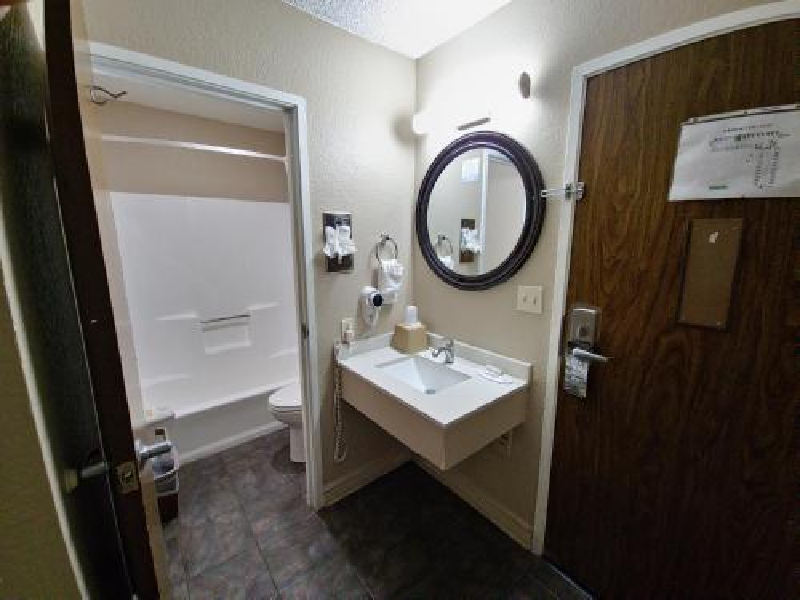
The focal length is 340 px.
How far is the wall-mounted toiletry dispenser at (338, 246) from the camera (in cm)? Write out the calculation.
Opposite edges: (337, 212), (339, 272)
Actual size: about 29.4 cm
Apparent size = sqrt((339 - 337)^2 + (272 - 212)^2) = 60 px
Depth = focal length * actual size / apparent size = 340 * 29.4 / 60 = 166.6 cm
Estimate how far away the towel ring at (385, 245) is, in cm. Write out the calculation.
Opposite edges: (387, 233), (387, 259)
Actual size: about 13.8 cm
Apparent size = 259 - 233 = 26 px
Depth = focal length * actual size / apparent size = 340 * 13.8 / 26 = 180.5 cm
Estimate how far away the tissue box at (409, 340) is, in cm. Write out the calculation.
Opposite edges: (391, 338), (427, 338)
Actual size: about 20.1 cm
Apparent size = 427 - 391 = 36 px
Depth = focal length * actual size / apparent size = 340 * 20.1 / 36 = 189.8 cm
